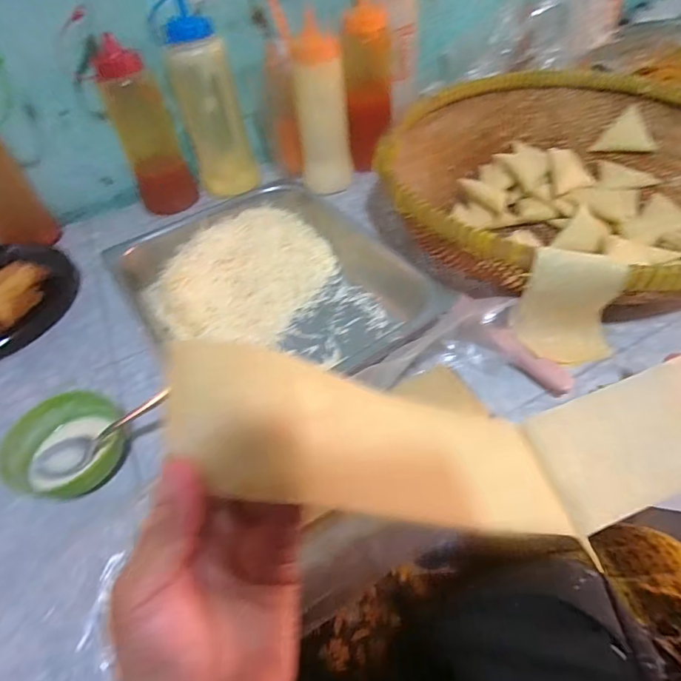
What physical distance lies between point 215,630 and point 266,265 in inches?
15.83

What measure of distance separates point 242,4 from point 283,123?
17.6 centimetres

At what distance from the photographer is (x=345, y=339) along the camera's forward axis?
1.583 feet

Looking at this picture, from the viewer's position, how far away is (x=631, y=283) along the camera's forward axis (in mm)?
377

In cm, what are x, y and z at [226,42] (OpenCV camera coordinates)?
(-16.7, -43.6, 65.9)

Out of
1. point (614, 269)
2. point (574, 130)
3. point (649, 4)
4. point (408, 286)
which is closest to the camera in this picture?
point (614, 269)

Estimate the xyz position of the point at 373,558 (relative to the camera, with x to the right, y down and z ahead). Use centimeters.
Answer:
(2.6, 16.9, 35.0)

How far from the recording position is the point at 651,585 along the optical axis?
0.446m

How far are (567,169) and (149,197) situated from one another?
59.3 cm

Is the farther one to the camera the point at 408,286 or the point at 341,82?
the point at 341,82

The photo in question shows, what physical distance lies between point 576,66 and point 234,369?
0.754m

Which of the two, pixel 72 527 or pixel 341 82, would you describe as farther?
pixel 341 82

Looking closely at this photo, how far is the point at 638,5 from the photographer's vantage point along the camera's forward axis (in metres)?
0.933

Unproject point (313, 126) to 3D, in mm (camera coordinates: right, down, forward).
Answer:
(-38, -298, 625)

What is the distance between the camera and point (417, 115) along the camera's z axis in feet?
1.957

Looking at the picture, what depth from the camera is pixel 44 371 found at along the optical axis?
18.96 inches

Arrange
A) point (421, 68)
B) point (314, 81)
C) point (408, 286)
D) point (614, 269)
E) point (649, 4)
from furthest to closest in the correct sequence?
point (649, 4) → point (421, 68) → point (314, 81) → point (408, 286) → point (614, 269)

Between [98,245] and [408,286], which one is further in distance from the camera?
[98,245]

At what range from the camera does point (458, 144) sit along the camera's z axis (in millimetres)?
676

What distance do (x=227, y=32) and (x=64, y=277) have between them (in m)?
0.418

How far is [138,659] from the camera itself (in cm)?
16.9

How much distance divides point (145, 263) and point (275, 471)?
1.360 ft

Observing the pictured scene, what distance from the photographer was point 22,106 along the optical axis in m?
0.566
